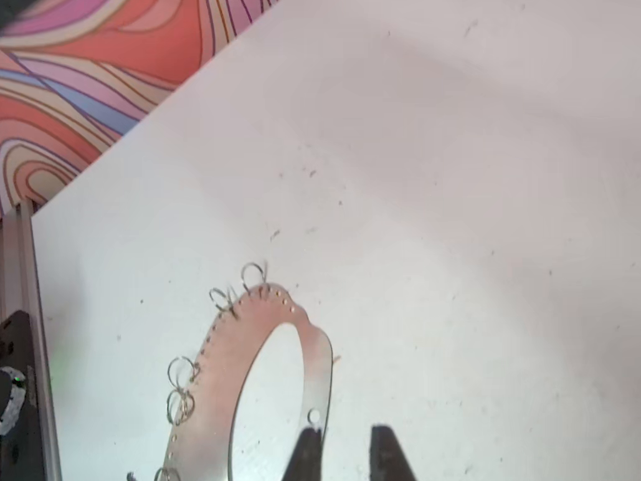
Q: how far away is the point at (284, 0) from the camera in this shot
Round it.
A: I'd say 58 centimetres.
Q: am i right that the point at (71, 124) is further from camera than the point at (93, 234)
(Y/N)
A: Y
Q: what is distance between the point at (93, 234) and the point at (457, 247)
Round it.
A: About 41 centimetres.
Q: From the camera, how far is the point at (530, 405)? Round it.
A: Roughly 23 centimetres from the viewpoint.
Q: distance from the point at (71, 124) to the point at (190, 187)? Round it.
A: About 26 centimetres.
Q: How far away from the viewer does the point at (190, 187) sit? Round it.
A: It's 45 centimetres away.
